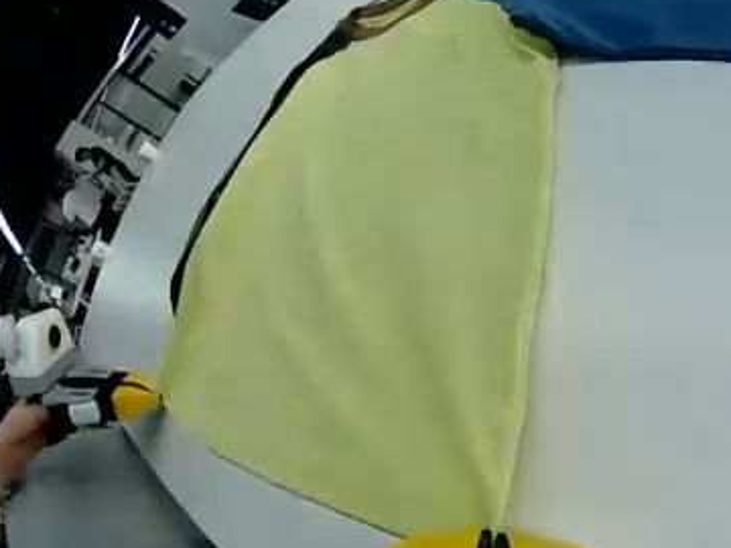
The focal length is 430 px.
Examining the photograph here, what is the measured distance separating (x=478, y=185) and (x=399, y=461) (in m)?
0.117

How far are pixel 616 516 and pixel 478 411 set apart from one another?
0.186 feet

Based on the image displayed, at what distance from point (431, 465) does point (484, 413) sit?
0.027 metres

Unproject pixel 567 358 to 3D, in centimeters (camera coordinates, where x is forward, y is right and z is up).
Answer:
(11.7, 6.0, -2.5)

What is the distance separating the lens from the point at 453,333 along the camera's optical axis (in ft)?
0.497

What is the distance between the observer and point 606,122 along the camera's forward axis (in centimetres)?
14.6

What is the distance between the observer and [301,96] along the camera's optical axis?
0.377 metres

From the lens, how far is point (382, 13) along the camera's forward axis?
1.254 ft

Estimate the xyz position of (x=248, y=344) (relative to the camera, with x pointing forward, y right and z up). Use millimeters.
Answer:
(261, -75, -41)

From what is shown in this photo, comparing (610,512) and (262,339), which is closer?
(610,512)

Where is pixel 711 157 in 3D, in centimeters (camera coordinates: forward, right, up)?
(10.7, 11.3, 4.5)

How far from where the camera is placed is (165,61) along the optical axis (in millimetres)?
4638

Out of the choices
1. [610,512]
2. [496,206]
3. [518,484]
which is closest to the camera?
[610,512]

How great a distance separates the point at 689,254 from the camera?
10.1cm

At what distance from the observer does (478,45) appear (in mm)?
235

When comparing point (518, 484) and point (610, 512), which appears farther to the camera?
point (518, 484)

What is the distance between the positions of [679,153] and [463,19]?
21.0cm

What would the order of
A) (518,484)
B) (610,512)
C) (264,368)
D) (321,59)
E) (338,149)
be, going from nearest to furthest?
(610,512) → (518,484) → (264,368) → (338,149) → (321,59)

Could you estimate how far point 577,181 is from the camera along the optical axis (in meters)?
0.143

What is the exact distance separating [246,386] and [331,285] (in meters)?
0.085

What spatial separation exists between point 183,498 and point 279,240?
0.197m

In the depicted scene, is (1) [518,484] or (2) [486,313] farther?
(2) [486,313]

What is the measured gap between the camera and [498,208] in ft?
0.537
